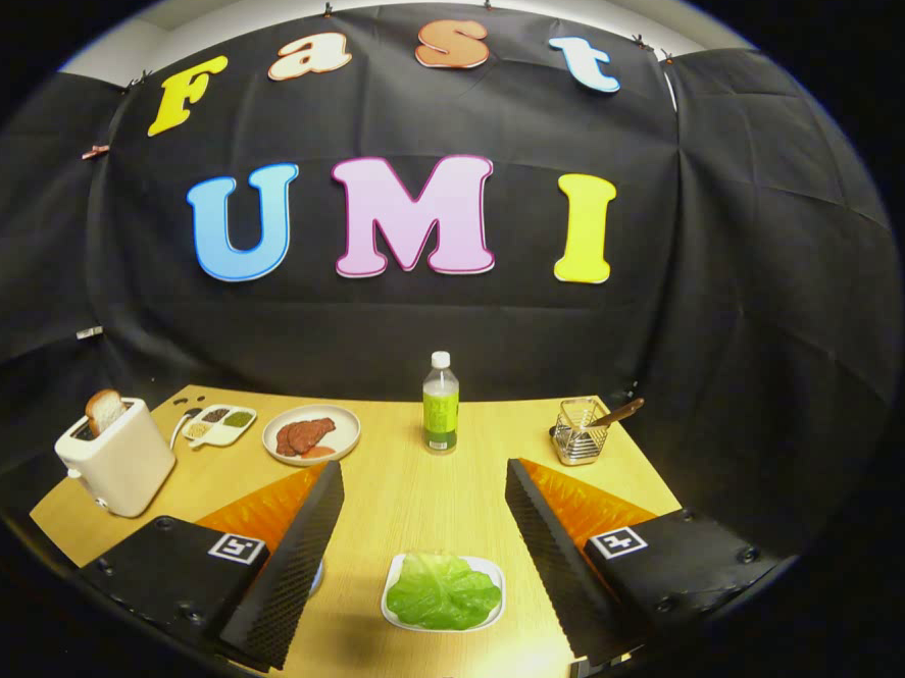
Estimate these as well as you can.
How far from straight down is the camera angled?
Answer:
71 deg
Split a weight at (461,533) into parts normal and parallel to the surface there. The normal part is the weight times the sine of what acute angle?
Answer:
90 deg
